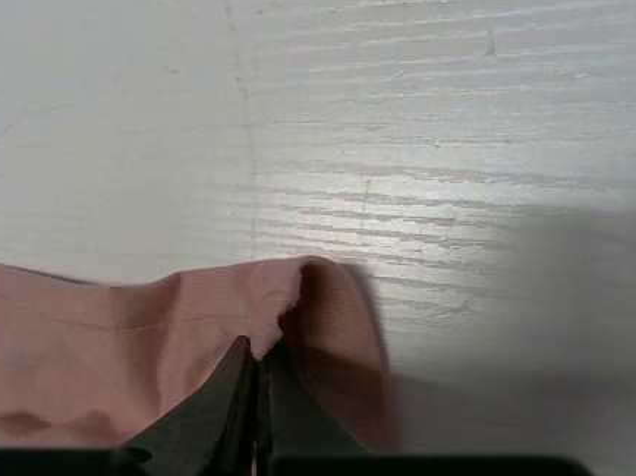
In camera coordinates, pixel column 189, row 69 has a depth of 162 mm.
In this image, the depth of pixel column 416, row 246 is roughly 140 mm.
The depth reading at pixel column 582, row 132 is 130 mm.
